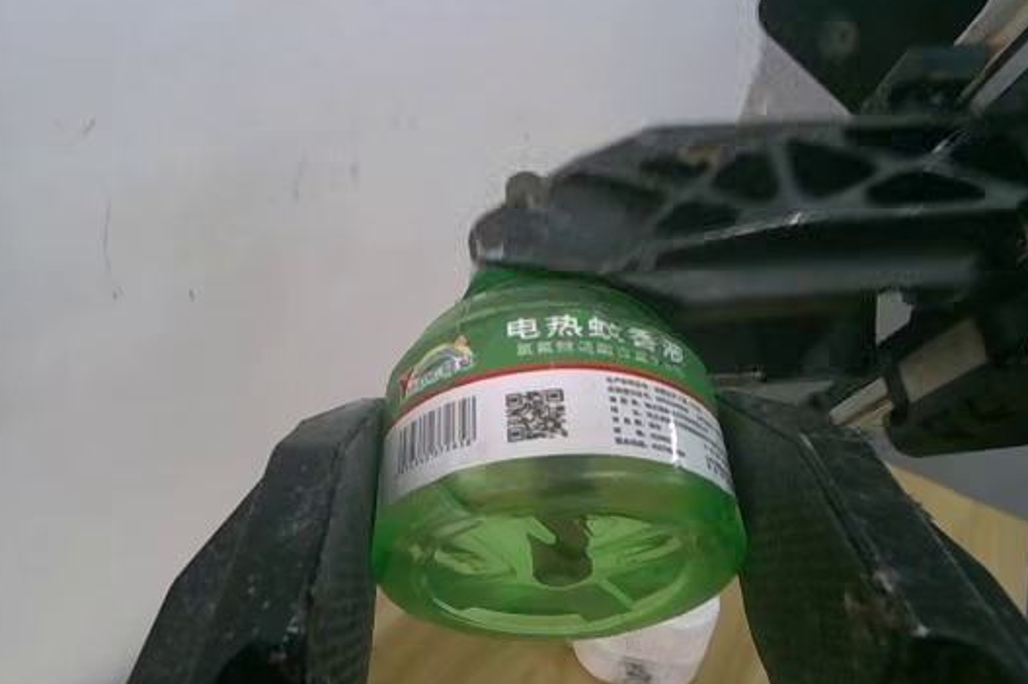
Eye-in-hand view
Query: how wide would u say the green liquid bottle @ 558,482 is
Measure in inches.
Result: 1.6 in.
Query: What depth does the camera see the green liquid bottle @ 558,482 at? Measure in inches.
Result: 2.9 in.
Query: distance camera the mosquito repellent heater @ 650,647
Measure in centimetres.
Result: 32.4 cm.
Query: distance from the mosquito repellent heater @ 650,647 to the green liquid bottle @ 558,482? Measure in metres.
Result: 0.280 m.
